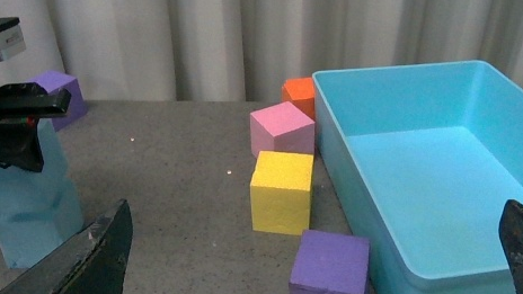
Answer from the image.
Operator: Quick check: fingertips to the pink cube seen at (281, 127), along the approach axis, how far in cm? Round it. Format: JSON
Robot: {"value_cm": 37}
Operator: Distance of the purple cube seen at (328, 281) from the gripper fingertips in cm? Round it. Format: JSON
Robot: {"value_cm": 26}
